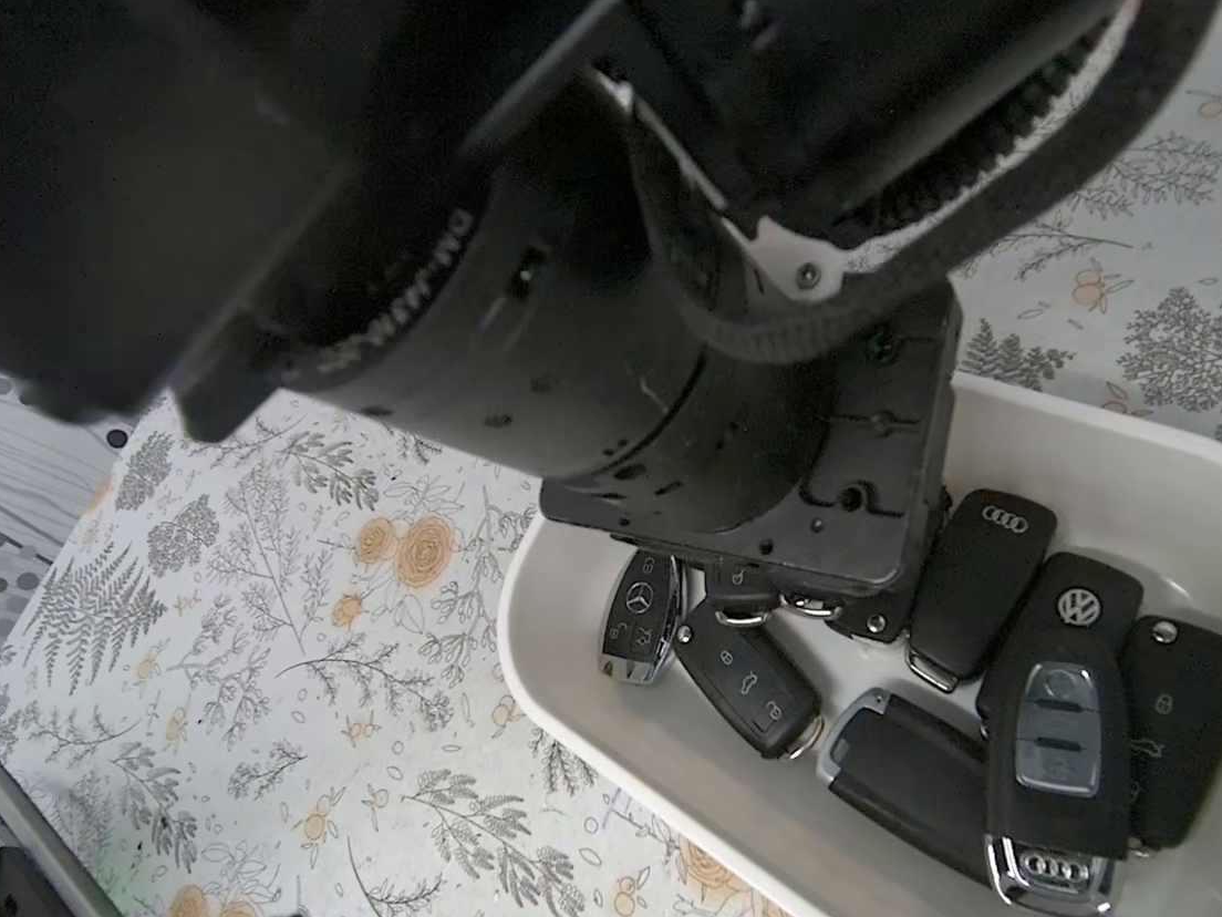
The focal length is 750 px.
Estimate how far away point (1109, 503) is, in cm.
24.9
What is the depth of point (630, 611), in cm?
32.3
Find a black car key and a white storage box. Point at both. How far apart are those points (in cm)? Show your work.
Black car key: pixel (1184, 668), depth ≈ 23.2 cm
White storage box: pixel (1162, 502), depth ≈ 23.2 cm
Gap in the image plane ≈ 4.9 cm
Depth gap = 23.2 − 23.2 = 0.0 cm
Distance = √(gap in the image plane² + depth gap²) = √(4.9² + 0.0²) = 4.9 cm
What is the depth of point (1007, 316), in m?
0.320
